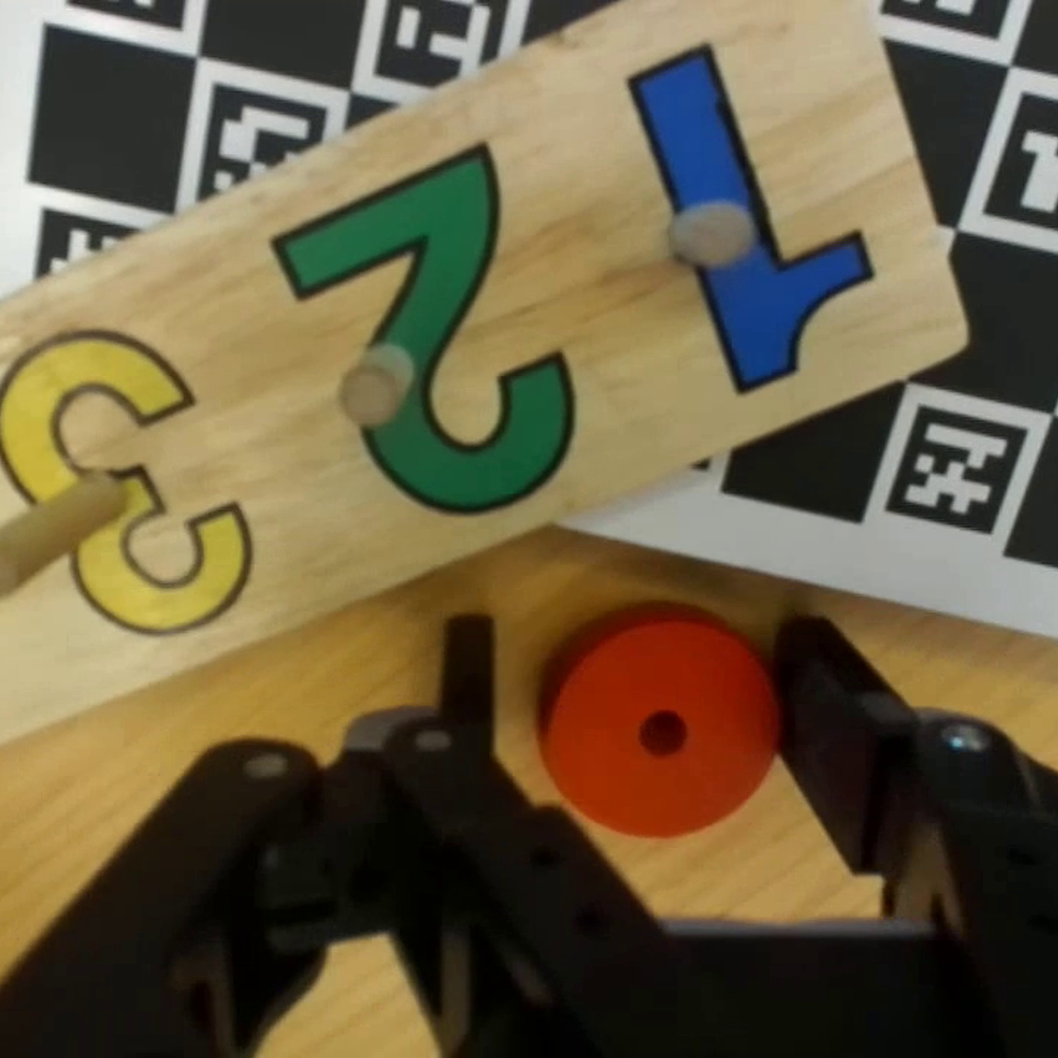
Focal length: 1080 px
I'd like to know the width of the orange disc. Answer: About 0.04 m
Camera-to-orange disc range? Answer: About 0.17 m
